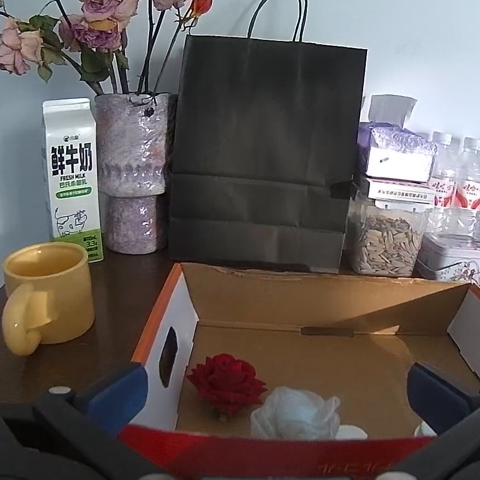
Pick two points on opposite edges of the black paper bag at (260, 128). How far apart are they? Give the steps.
Actual size ~ 24.8 cm
Edge pixels: (176, 120), (356, 138)
Size in pixels = sqrt((356 - 176)**2 + (138 - 120)**2) = 181 px
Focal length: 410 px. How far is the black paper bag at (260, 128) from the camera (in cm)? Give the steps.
Depth = focal length * actual size / size in pixels = 410 * 24.8 / 181 = 56.2 cm
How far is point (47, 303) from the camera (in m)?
0.342
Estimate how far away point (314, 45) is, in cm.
49.4
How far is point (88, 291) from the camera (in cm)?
39.0
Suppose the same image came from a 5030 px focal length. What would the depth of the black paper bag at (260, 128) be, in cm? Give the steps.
Depth = focal length * actual size / size in pixels = 5030 * 24.8 / 181 = 689.2 cm
